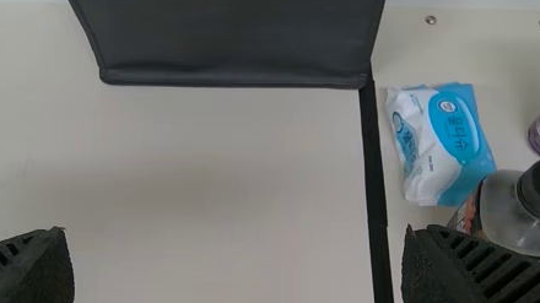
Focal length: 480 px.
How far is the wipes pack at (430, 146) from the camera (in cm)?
45.8
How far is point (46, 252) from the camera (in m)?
0.098
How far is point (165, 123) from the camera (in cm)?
51.5
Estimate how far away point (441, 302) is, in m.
0.091
